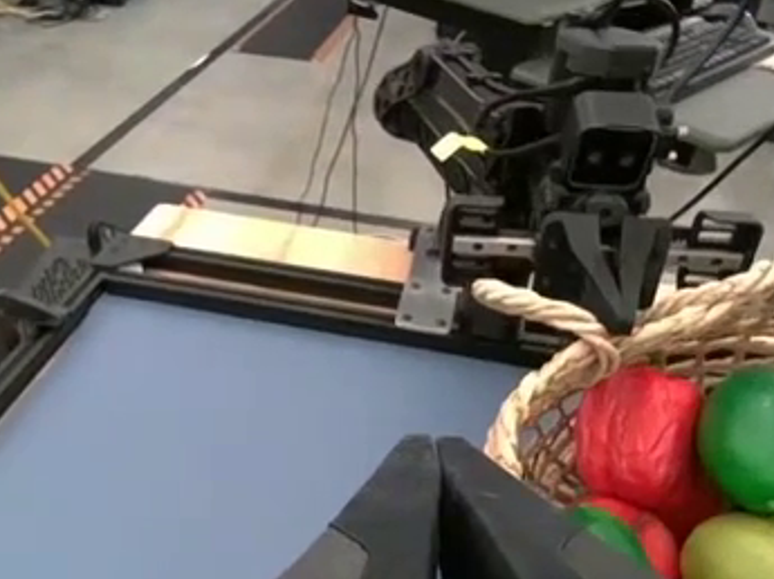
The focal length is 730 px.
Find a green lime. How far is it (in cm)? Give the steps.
Position in the image: (770, 447)
Endpoints: (769, 369), (769, 512)
Apparent span = 512 - 369 = 143 px
Physical span ≈ 7.6 cm
Distance from the camera = focal length * physical span / apparent span = 730 * 7.6 / 143 = 38.8 cm
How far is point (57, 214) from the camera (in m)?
2.465
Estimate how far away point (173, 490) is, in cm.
52.0
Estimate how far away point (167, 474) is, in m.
0.531
